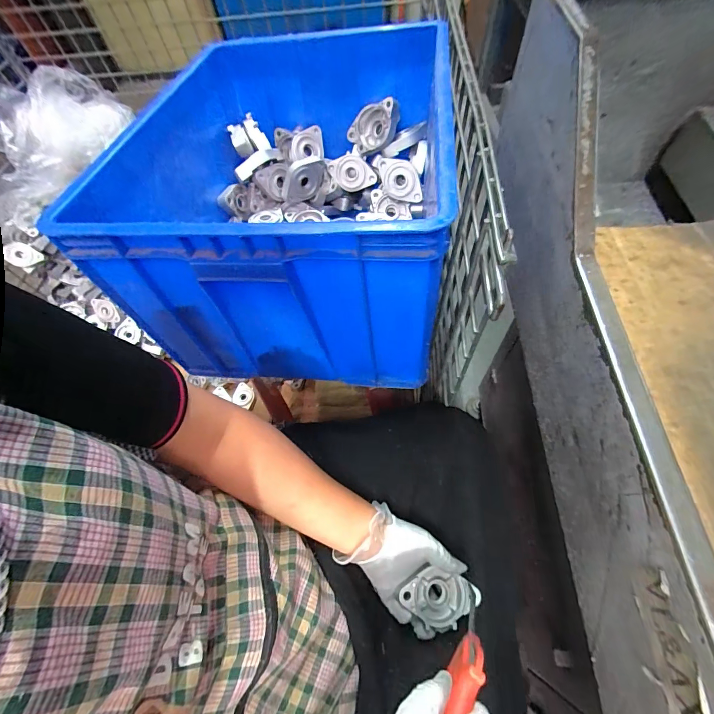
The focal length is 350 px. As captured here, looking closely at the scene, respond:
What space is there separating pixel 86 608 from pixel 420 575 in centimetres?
37.1

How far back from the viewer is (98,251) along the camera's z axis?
371 mm

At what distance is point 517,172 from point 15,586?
560 millimetres

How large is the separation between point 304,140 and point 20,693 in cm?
77.7

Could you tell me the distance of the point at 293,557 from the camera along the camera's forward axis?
0.376 m

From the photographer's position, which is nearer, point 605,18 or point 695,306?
point 695,306

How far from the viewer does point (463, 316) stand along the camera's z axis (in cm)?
42.9

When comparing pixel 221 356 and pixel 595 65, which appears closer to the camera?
pixel 595 65

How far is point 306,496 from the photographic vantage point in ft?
1.269

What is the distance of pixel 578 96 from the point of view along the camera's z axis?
1.017ft

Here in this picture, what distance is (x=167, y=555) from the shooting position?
22.5cm

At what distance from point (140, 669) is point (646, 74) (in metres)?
0.794

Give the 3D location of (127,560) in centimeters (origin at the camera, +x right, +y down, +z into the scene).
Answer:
(-12.8, 11.4, 19.8)

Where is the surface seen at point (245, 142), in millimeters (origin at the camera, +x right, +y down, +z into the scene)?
(-202, -388, 641)

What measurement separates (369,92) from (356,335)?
1.921 ft

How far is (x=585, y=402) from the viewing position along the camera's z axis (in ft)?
0.967

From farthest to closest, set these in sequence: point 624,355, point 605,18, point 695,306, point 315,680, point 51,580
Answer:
point 605,18 > point 315,680 > point 695,306 > point 624,355 > point 51,580

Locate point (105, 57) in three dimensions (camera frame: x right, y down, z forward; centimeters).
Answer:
(-68.9, -82.3, 97.0)

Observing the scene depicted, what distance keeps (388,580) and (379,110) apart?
0.755 meters

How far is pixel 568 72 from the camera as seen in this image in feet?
1.052

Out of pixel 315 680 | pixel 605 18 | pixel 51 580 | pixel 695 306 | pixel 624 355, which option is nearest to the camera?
pixel 51 580

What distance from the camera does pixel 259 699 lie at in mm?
311

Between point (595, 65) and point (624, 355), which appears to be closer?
point (624, 355)
